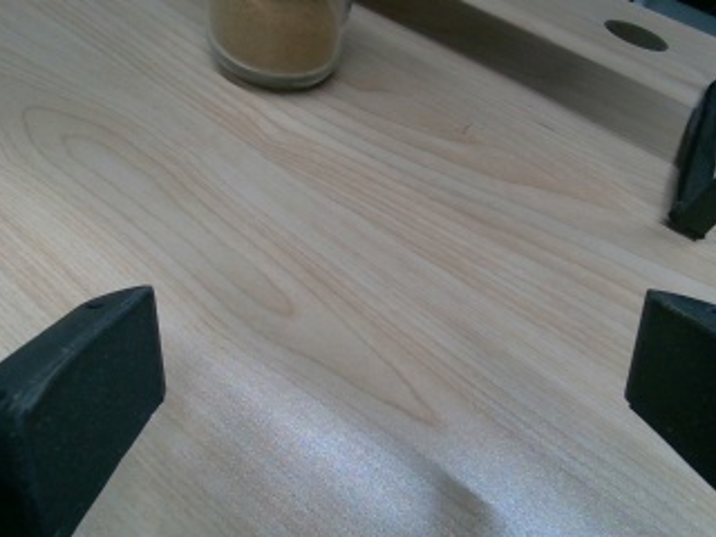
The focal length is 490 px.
What depth does the camera see the surface at [92, 222] at in m? Number only. 0.113
Tell me whether the surface at [457, 189] is closer to the camera than the surface at [495, 341]. (yes/no) No.
What distance separates the surface at [397, 285] from the camera in m? Number only. 0.121
Is it the surface at [262, 300] or the surface at [101, 83] that's closer to the camera? surface at [262, 300]
Estimate the camera's range to the surface at [388, 359]. Give it in m. Number only. 0.106
